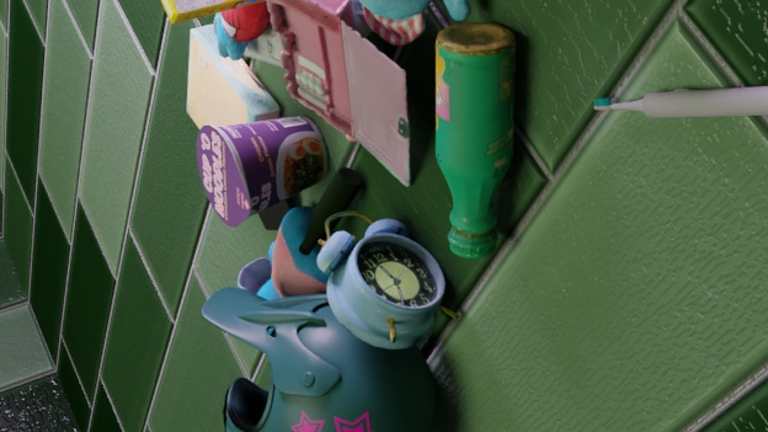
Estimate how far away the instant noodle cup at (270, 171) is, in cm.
131.5
